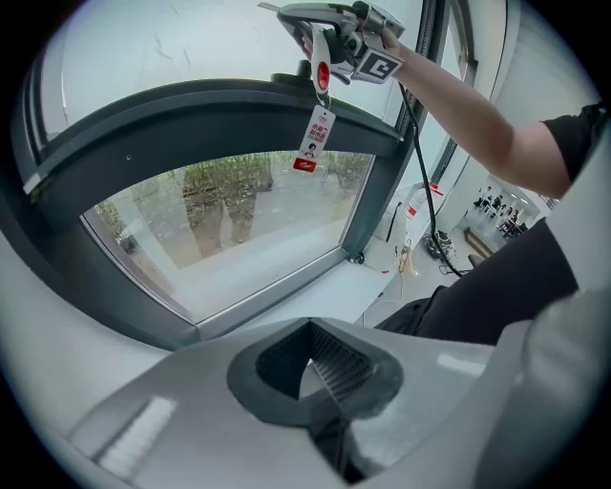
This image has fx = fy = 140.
What's the distance from my viewpoint to the spot at pixel x=358, y=168 in inches? Number only. Answer: 21.6
Depth-wise, which is further back, the spot at pixel x=353, y=284 or the spot at pixel x=366, y=148? Answer: spot at pixel x=353, y=284
How far away does the spot at pixel x=375, y=319 sit from the point where this was shot in inches? Number only. Answer: 40.1
ok so the spot at pixel x=187, y=264 and the spot at pixel x=195, y=315, which one is further away from the camera in this shot Answer: spot at pixel x=195, y=315
How much is the distance from the spot at pixel x=187, y=264 to the spot at pixel x=307, y=201 in inches? Number only. Answer: 17.1
Along the viewing direction, how far away is the spot at pixel x=307, y=201 in inches? Number only. Answer: 19.8
